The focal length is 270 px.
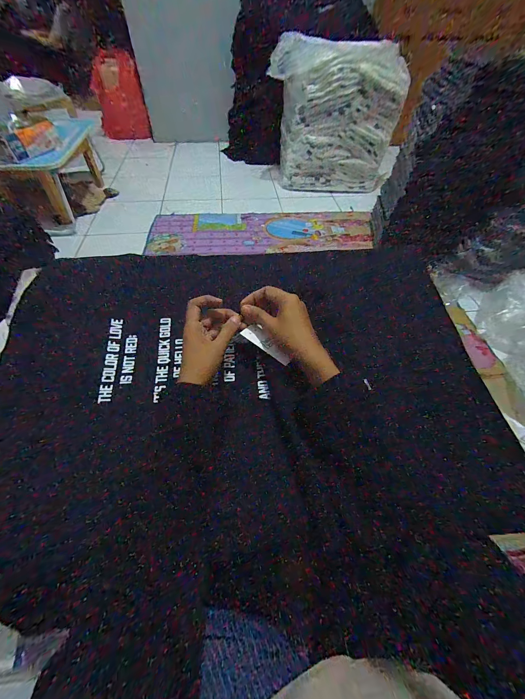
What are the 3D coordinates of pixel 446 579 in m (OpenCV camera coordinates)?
(0.172, 0.215, 0.252)

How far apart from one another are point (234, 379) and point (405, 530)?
26.6cm

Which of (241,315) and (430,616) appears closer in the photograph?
(430,616)

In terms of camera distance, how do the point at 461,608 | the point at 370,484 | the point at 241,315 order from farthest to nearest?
the point at 241,315 > the point at 370,484 > the point at 461,608

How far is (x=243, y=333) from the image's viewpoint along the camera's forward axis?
1.249 ft

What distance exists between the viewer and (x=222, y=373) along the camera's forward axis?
0.394 meters

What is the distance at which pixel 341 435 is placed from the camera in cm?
34.7

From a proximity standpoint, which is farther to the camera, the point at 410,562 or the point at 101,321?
the point at 101,321

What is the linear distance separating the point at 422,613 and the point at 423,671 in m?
0.038

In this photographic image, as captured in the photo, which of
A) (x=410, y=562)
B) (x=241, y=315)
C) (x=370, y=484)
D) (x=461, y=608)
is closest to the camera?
(x=461, y=608)

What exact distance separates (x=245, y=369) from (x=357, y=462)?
19.1 centimetres

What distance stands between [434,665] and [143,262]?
1.894ft

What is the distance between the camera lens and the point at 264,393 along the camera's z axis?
384mm

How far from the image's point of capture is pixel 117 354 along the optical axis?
0.398m

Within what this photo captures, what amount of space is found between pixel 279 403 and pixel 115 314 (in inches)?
11.25

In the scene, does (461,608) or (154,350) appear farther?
(154,350)

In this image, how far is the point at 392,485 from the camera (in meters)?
0.306

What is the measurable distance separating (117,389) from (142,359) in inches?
2.13

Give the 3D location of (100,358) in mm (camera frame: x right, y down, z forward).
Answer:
(-232, 13, 385)

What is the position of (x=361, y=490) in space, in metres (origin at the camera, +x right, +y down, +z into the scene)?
(0.118, 0.168, 0.321)

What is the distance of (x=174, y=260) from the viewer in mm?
453

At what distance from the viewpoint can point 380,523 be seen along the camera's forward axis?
299mm

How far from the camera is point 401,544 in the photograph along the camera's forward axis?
0.282 meters
